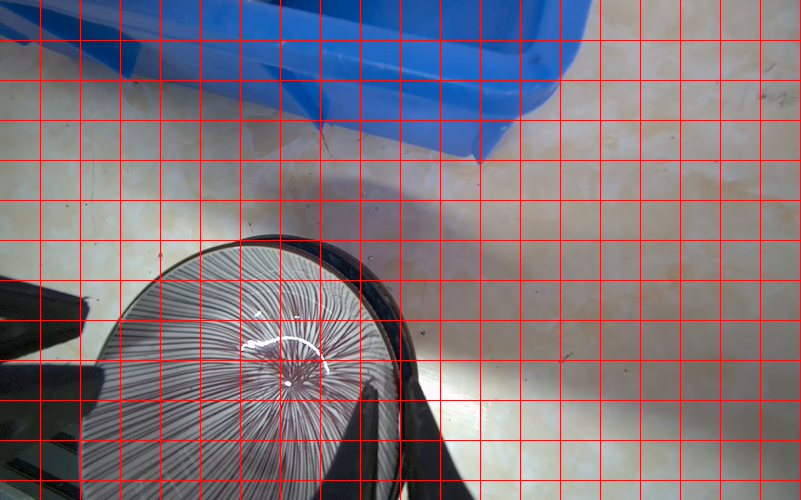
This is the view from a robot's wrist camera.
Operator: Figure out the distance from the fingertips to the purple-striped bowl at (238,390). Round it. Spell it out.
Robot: Eight centimetres.
